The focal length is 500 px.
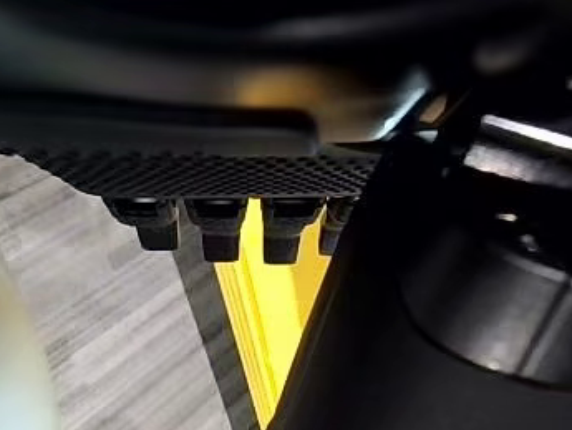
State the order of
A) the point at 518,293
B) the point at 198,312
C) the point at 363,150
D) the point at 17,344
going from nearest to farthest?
the point at 518,293 → the point at 363,150 → the point at 17,344 → the point at 198,312

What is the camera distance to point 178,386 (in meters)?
0.845

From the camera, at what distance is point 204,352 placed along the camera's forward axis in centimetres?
87.5

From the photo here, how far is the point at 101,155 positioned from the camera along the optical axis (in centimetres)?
7.1

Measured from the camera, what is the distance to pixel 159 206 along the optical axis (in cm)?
14.0

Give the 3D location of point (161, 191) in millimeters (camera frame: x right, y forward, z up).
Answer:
(-25, 100, 4)

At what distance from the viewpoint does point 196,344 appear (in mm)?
859

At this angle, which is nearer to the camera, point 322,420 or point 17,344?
point 322,420

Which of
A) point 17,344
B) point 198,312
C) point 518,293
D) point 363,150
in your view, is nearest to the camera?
point 518,293

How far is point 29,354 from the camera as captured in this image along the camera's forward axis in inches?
6.58

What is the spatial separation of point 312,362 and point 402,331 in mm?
16

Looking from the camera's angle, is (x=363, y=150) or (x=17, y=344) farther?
(x=17, y=344)

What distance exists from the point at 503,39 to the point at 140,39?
0.114 feet

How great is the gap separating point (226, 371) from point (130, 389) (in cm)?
20.4

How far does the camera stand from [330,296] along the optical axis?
61 mm

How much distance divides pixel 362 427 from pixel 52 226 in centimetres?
68.9

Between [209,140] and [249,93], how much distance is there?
0.42 inches

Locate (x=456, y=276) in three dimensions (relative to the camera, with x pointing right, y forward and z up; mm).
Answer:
(16, 48, -6)

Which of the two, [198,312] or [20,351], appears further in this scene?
[198,312]

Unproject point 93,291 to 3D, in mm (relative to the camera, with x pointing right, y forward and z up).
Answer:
(-282, 715, -111)

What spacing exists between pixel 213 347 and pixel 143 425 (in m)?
0.181

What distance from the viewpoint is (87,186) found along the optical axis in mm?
91

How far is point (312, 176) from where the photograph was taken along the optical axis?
0.094 meters
